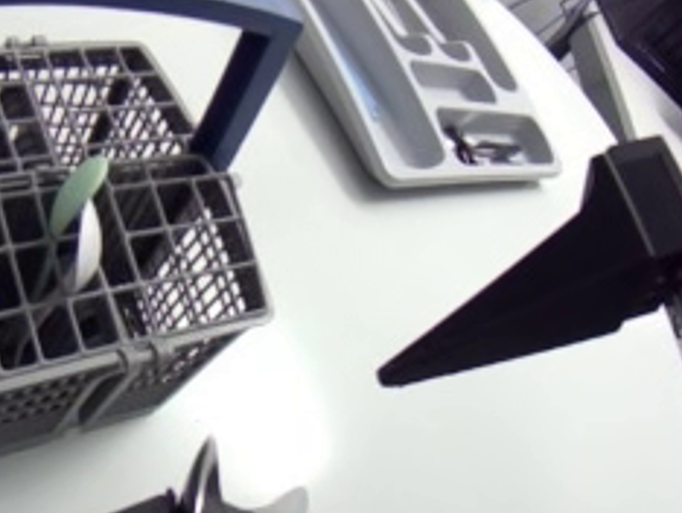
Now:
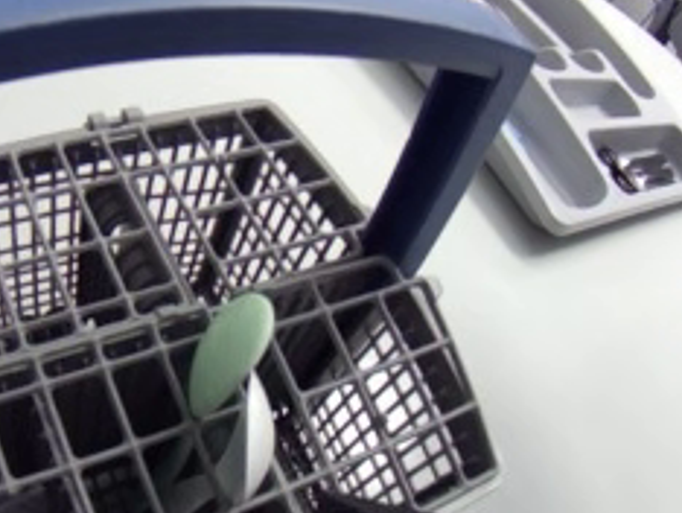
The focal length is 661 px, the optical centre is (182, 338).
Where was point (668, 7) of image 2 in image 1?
[574, 19]
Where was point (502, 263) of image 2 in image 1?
[334, 201]
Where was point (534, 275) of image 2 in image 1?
[362, 215]
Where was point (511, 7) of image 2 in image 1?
out of view
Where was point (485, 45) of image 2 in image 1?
[259, 15]
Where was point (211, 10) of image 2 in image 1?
out of view
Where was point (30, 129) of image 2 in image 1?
out of view
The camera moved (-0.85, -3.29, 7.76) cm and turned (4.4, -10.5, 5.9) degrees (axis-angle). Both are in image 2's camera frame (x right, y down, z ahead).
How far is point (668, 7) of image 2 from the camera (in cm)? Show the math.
Same point in image 1: (574, 19)
Lens distortion: too large to triangulate
Depth by eye ≈ 95.7 cm
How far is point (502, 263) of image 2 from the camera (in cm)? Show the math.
Same point in image 1: (334, 201)
Lens distortion: too large to triangulate
Depth by eye ≈ 36.8 cm
